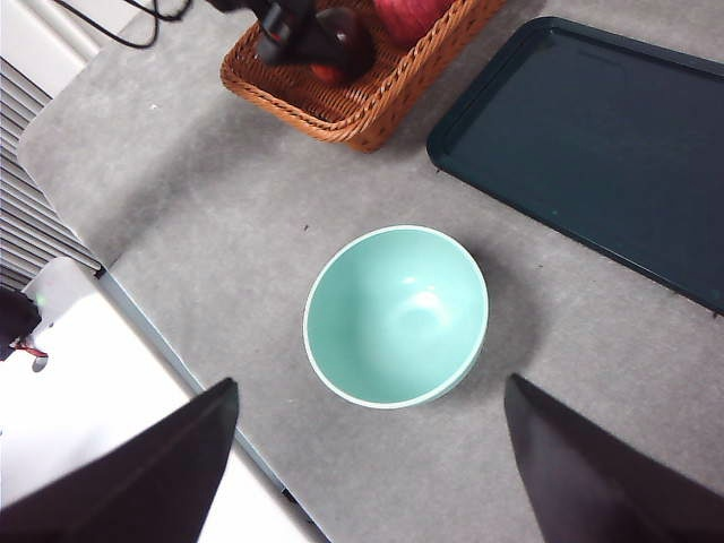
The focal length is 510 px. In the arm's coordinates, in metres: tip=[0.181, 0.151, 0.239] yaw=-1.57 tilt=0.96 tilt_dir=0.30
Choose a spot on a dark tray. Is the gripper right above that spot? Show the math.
Dark tray: at (586, 127)
Spot straight below the gripper: (514, 498)
Offset right in the image ≈ 0.087 m
Offset up in the image ≈ 0.250 m
Image right, in the arm's axes = (cos(yaw), sin(yaw)) = (cos(-1.57), sin(-1.57)) = (0.001, -1.000)
Image up, in the arm's axes = (-sin(yaw), cos(yaw)) = (1.000, 0.001)
Move = offset right * image right + offset up * image up = 0.087 * (0.001, -1.000) + 0.250 * (1.000, 0.001) = (0.250, -0.087) m
Goal = tip + move = (0.181, 0.151) + (0.250, -0.087) = (0.431, 0.064) m
Distance to move = sqrt(0.250^2 + (-0.087)^2) = 0.265 m
Lined up (within 0.02 m)? 0.265 >= 0.02, so no
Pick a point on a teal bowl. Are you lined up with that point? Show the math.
Teal bowl: at (396, 313)
Spot straight below the gripper: (514, 498)
Offset right in the image ≈ -0.066 m
Offset up in the image ≈ 0.124 m
Image right, in the arm's axes = (cos(yaw), sin(yaw)) = (cos(-1.57), sin(-1.57)) = (0.001, -1.000)
Image up, in the arm's axes = (-sin(yaw), cos(yaw)) = (1.000, 0.001)
Move = offset right * image right + offset up * image up = -0.066 * (0.001, -1.000) + 0.124 * (1.000, 0.001) = (0.124, 0.066) m
Goal = tip + move = (0.181, 0.151) + (0.124, 0.066) = (0.305, 0.217) m
Distance to move = sqrt(0.124^2 + 0.066^2) = 0.140 m
Lined up (within 0.02 m)? 0.140 >= 0.02, so no
